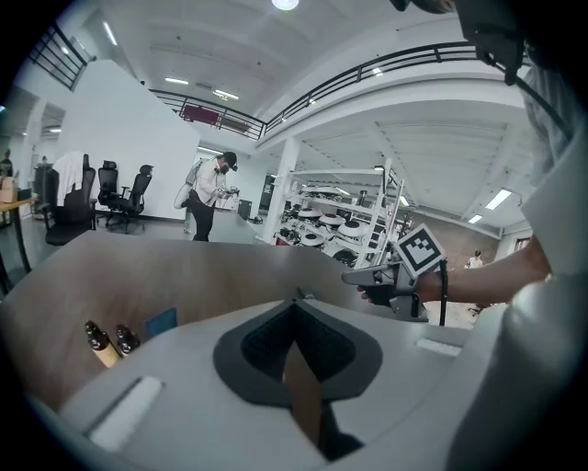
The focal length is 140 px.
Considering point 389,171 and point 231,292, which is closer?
point 231,292

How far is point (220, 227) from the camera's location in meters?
3.22

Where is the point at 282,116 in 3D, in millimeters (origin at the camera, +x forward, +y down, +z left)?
(3433, -3429, 311)

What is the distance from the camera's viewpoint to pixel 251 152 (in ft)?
14.18

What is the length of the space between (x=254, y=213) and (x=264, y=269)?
217.78 inches

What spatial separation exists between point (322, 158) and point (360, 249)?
132.88 inches

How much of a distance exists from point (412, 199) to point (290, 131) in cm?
458.9

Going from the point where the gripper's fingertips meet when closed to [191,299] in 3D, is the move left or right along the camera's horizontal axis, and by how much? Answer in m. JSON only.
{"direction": "left", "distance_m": 0.223}

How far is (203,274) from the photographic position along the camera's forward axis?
0.33 m

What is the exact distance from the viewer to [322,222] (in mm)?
1891

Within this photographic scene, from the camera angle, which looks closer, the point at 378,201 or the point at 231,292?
the point at 231,292

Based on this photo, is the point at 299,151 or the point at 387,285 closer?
the point at 387,285

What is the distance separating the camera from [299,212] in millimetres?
2350

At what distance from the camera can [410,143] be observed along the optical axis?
1.69m

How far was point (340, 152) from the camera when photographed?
307.3 centimetres

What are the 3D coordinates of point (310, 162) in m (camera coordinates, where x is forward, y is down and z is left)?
(4.363, -2.326, -0.604)

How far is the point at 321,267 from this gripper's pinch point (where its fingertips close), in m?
0.52

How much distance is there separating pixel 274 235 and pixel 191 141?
2769mm

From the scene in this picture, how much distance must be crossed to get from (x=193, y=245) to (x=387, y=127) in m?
2.75

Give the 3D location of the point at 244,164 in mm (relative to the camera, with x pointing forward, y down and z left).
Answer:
(4944, -2623, 1871)

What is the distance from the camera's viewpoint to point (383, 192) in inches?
45.26

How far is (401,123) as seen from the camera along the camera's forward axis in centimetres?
138.6

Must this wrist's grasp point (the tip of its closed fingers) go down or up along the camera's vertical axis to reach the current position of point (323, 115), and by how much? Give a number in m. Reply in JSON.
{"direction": "up", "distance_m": 1.882}

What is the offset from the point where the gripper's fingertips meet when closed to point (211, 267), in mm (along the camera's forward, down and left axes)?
(271, 55, 255)

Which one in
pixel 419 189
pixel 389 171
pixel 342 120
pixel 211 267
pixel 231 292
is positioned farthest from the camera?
pixel 419 189

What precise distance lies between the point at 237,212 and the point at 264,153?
8.380 ft

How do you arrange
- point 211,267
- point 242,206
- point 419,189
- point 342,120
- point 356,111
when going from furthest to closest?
point 242,206 > point 419,189 > point 342,120 > point 356,111 > point 211,267
